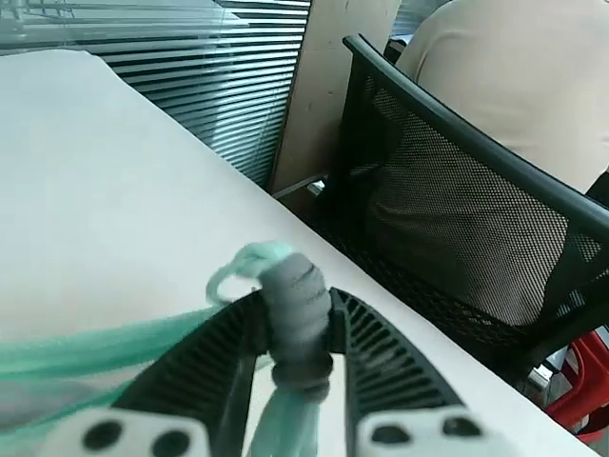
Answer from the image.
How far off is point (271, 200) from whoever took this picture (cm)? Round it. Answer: approximately 64 cm
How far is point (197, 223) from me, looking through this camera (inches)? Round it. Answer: approximately 21 in
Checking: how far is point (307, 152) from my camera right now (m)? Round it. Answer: approximately 1.34 m
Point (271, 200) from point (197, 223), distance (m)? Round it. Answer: approximately 0.13 m
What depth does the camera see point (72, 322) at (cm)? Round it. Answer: approximately 39 cm
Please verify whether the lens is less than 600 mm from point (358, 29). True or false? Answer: false
